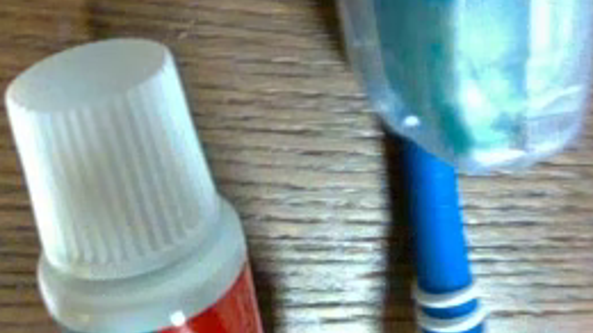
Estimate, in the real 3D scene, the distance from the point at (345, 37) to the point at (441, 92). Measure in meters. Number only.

0.015

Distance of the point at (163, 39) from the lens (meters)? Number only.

0.081

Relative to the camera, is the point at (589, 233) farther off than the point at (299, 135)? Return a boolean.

true

